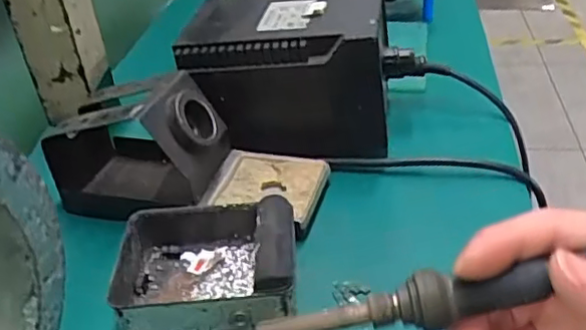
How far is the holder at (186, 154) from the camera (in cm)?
39.6
